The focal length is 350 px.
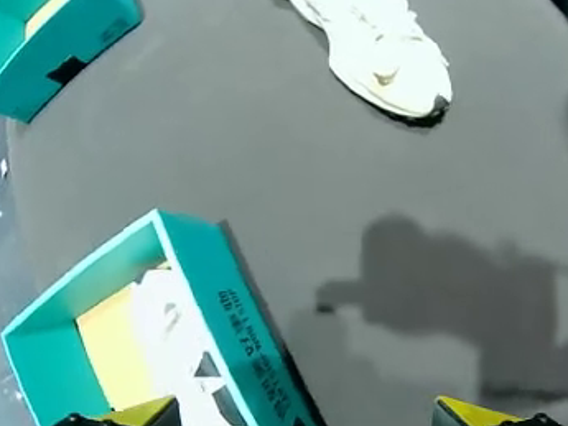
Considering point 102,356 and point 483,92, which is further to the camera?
point 102,356

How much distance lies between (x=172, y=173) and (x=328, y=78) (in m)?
0.231

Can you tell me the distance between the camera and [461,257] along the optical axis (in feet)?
1.154

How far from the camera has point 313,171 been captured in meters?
0.401

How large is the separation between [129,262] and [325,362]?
24.7cm

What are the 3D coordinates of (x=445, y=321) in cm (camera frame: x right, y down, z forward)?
(18.0, 11.7, 34.5)

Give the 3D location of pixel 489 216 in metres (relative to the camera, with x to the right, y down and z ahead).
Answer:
(0.233, -0.005, 0.351)

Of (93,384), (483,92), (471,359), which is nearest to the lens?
(471,359)

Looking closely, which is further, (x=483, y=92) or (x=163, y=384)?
(x=483, y=92)

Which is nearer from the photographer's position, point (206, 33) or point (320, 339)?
point (320, 339)

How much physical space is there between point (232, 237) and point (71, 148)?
1.097 ft

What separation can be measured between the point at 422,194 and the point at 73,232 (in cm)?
49.0

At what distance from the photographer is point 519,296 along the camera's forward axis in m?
0.329

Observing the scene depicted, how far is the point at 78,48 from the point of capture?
1.530ft

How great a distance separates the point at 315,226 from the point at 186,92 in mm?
260

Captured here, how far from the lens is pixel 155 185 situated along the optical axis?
444 mm

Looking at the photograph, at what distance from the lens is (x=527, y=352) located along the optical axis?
315 millimetres

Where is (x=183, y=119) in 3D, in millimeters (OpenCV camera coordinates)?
(-136, -130, 450)

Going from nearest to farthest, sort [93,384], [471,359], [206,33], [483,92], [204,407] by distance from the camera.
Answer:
1. [204,407]
2. [471,359]
3. [483,92]
4. [93,384]
5. [206,33]

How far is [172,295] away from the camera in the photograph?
347 millimetres

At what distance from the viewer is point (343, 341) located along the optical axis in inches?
14.43

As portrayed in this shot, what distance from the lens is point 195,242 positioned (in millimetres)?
323

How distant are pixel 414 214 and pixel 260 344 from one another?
219mm
